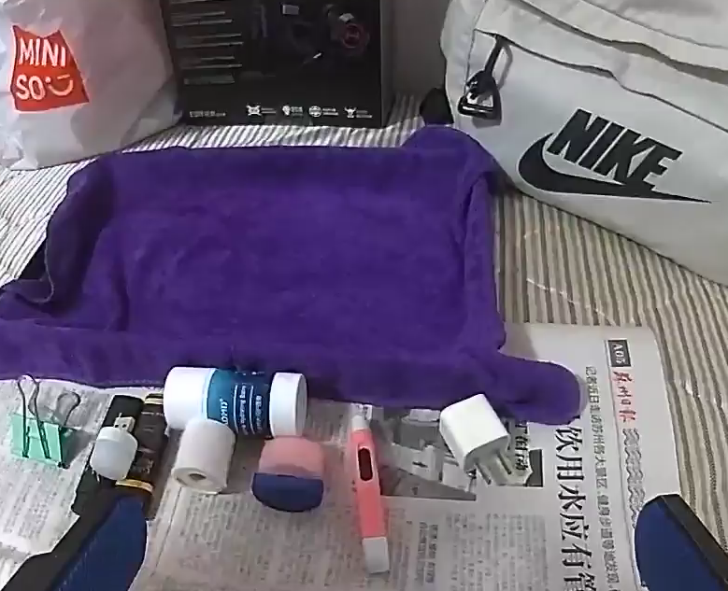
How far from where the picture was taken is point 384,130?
0.548m

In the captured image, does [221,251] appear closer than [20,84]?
Yes

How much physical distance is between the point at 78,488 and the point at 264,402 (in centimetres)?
12.1

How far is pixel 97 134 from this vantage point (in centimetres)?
52.1

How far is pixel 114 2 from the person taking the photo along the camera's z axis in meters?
0.443

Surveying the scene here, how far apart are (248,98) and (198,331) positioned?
282mm

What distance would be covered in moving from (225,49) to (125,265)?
9.25 inches

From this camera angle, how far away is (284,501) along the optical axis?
27.8 cm

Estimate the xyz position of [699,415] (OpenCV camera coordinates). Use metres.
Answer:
(0.204, 0.072, 0.303)

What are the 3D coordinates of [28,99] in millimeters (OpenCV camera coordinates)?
(-323, -192, 464)

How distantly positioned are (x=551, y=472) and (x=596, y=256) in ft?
0.621

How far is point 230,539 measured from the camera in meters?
0.271

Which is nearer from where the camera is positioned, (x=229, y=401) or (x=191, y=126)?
(x=229, y=401)

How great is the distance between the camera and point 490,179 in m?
0.427

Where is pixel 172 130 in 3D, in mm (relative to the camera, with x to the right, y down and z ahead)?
(-205, -178, 574)

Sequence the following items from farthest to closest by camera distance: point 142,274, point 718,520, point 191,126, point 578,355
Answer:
point 191,126 → point 142,274 → point 578,355 → point 718,520

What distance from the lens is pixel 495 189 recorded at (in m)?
0.463

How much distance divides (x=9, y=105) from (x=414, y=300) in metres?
0.447

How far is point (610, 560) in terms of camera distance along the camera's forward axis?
0.807ft

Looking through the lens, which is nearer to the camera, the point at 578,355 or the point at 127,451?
the point at 127,451

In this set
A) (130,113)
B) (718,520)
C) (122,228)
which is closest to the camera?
(718,520)

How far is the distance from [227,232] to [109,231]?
107 mm

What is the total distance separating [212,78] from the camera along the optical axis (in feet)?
1.738
